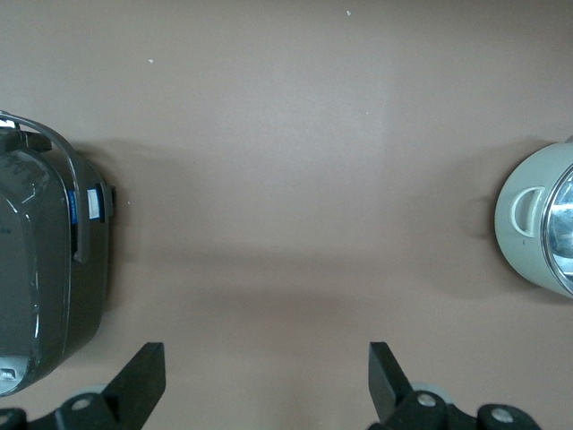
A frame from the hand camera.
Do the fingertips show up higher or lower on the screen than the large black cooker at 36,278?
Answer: lower
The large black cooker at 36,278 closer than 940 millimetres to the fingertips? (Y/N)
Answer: Y
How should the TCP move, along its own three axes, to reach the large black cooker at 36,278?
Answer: left: 311 millimetres / down: 37 millimetres / forward: 269 millimetres
